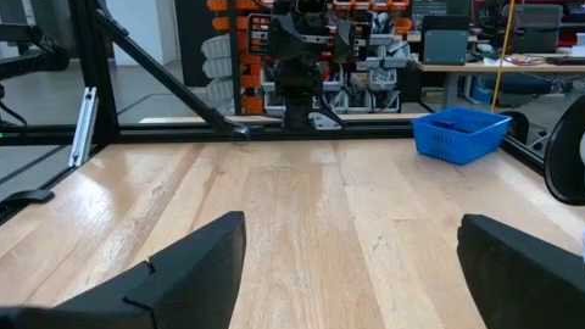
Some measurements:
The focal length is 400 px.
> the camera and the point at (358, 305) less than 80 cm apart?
Yes
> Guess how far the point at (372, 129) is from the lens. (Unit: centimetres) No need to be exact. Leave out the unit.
75
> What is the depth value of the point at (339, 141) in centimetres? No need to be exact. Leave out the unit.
74
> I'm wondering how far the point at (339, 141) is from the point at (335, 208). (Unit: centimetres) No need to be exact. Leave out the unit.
26
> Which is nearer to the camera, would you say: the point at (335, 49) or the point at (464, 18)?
point at (335, 49)
